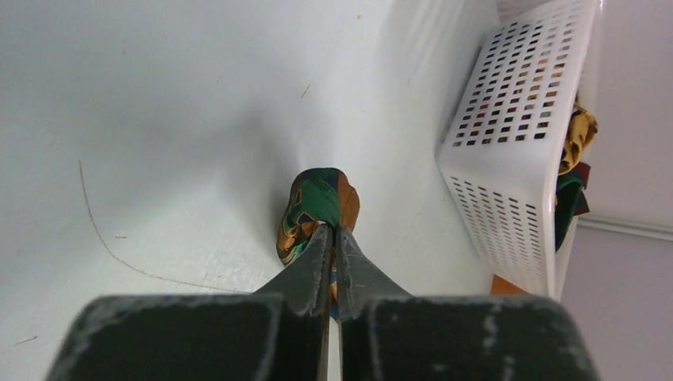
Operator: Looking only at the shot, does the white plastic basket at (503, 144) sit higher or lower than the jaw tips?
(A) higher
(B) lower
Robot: (A)
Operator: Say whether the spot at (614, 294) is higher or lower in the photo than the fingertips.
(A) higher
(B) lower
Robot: (B)
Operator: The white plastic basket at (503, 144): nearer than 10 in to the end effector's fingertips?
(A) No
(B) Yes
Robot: (B)
